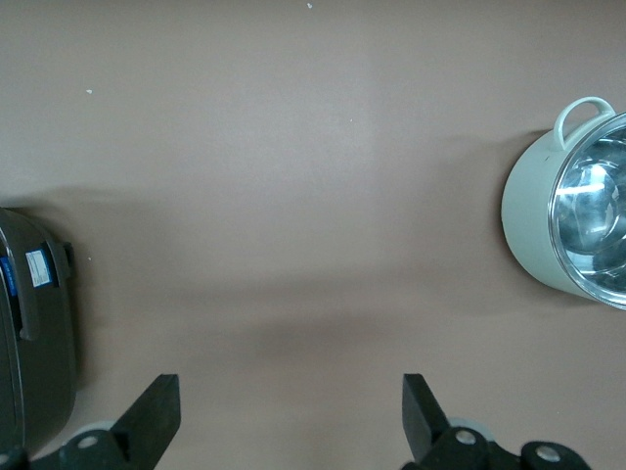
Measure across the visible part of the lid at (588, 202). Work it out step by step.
True span ~ 18.4 cm
Opposite edges: (588, 134), (588, 293)
Span in the image = 293 - 134 = 159 px
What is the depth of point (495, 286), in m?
0.580
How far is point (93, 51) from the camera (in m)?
0.534
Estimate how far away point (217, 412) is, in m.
0.594
